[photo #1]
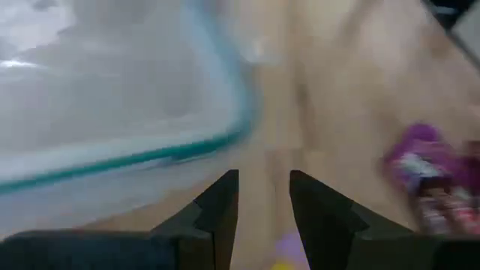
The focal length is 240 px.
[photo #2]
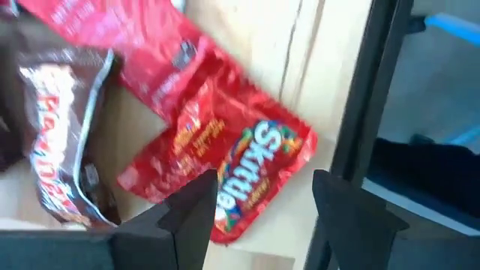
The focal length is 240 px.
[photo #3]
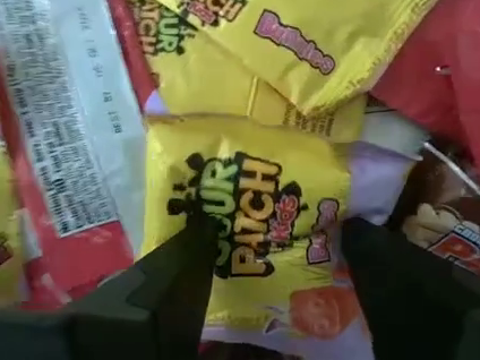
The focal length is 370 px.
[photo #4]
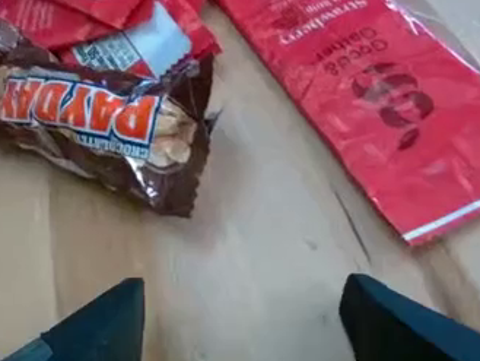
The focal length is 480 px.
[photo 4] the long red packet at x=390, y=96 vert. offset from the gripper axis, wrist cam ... up: 4cm
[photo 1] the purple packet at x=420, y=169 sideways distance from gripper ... right: 14cm
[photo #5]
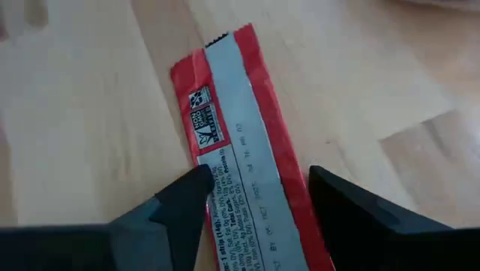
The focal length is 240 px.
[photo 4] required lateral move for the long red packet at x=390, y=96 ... right
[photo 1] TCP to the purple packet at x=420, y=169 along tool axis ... 9cm
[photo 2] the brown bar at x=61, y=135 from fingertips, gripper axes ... left: 9cm, up: 2cm and forward: 1cm
